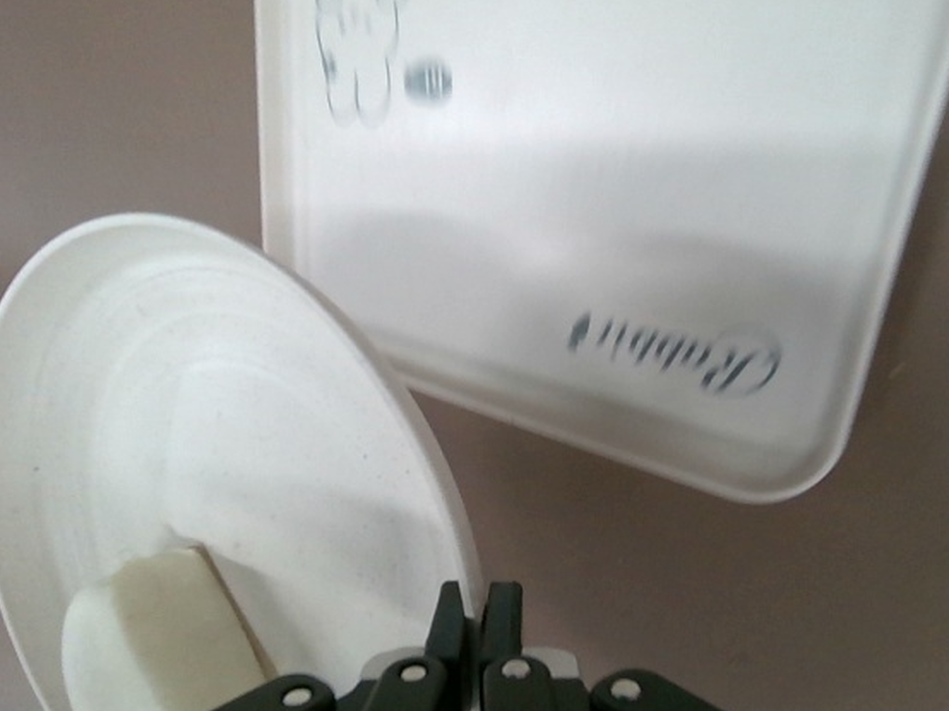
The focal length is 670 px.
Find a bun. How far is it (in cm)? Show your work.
Position in the image: (161, 639)
Edge pixels: (66, 690), (230, 603)
Size in the image = sqrt((230 - 66)^2 + (690 - 603)^2) = 186 px
Physical size ≈ 5.7 cm
Distance from the camera = focal length * physical size / size in the image = 670 * 5.7 / 186 = 20.5 cm
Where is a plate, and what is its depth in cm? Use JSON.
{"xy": [230, 408], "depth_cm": 19.5}
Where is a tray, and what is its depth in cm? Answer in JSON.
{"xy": [658, 185], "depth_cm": 25.3}
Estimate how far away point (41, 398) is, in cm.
20.6
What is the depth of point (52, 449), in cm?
21.4
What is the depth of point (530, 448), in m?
0.321
